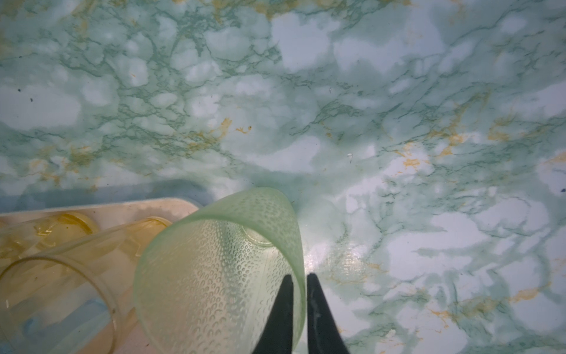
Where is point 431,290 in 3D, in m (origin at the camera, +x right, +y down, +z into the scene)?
(0.123, 0.105, 0.186)

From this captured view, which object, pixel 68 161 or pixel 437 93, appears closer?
pixel 437 93

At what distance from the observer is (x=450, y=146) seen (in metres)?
0.166

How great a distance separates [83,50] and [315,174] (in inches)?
8.68

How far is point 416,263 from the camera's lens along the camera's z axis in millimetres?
183

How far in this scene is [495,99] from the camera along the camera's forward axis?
15.9 cm

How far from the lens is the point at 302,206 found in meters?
0.179

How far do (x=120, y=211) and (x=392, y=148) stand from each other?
0.827 feet

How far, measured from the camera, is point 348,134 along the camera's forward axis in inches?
6.61

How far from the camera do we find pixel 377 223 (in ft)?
0.586

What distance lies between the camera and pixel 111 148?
179 millimetres

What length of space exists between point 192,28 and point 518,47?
0.258 metres

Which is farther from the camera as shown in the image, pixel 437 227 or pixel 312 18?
pixel 437 227

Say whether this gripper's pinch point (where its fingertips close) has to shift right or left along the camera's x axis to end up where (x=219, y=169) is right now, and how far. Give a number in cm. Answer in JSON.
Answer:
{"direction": "left", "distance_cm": 7.0}

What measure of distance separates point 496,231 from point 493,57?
0.451 feet

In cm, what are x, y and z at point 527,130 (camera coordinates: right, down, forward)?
(18.7, -3.2, 16.2)

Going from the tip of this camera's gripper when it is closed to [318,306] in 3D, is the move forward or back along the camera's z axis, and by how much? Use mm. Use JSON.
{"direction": "back", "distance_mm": 23}

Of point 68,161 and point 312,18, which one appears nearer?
point 312,18

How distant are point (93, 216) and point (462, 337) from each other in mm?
370

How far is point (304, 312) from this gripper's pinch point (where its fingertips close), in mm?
12

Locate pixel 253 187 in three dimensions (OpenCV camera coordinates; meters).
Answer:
(-0.040, 0.014, 0.179)

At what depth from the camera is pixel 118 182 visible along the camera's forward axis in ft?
0.602

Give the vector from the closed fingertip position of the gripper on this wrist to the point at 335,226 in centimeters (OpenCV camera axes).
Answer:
(3.4, -0.3, 8.6)

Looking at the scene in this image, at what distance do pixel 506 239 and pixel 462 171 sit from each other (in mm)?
74

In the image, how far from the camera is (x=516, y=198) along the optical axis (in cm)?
17.0
